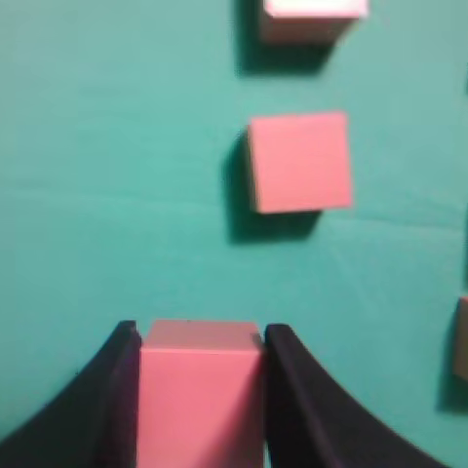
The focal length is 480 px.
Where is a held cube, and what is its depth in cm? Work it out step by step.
Position in the image: (201, 390)
Edges: (138, 393), (263, 393)
Apparent span = 263 - 138 = 125 px
True span ≈ 2.8 cm
Distance = focal length * true span / apparent span = 480 * 2.8 / 125 = 10.8 cm
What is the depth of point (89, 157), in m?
0.176
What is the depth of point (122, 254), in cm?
18.0
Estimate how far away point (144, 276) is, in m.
0.181
